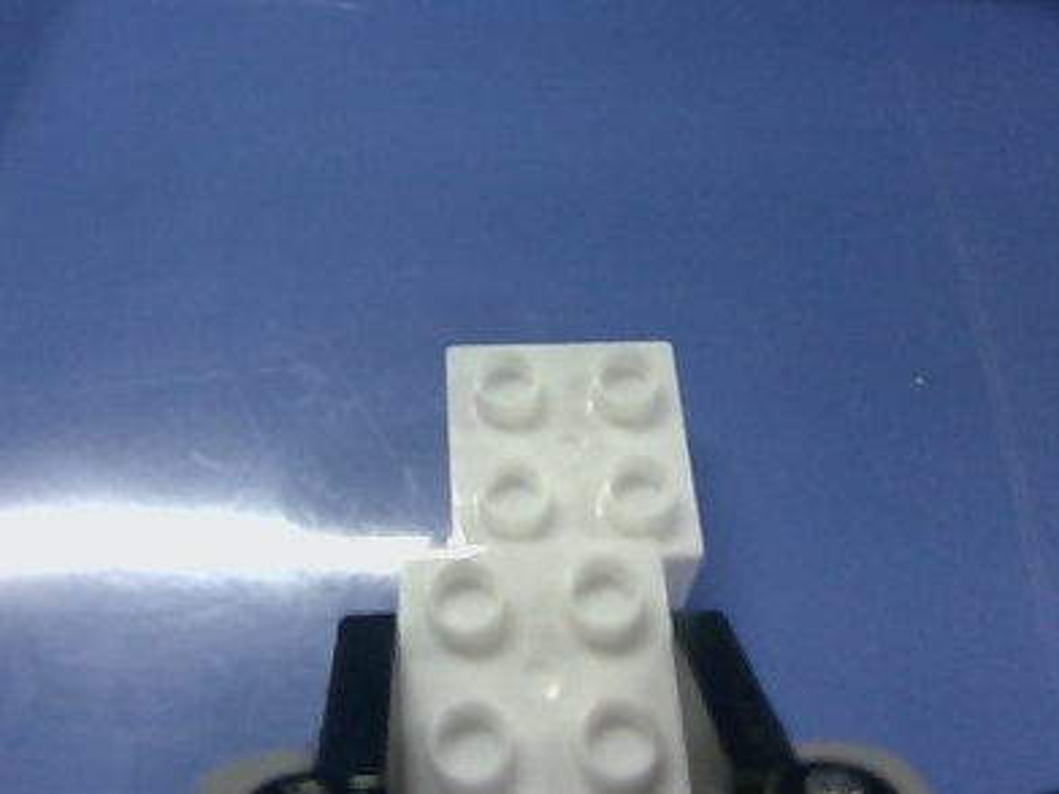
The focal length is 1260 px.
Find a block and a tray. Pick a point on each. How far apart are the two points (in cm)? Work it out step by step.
Block: pixel (570, 429), depth ≈ 16.7 cm
Tray: pixel (245, 74), depth ≈ 23.6 cm
Difference in the image plane ≈ 7.8 cm
Depth difference = 23.6 - 16.7 = 6.9 cm
Distance = √(difference in the image plane² + depth difference²) = √(7.8² + 6.9²) = 10.4 cm
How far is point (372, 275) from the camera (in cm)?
21.0
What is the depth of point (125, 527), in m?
0.183
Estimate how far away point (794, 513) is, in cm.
18.4
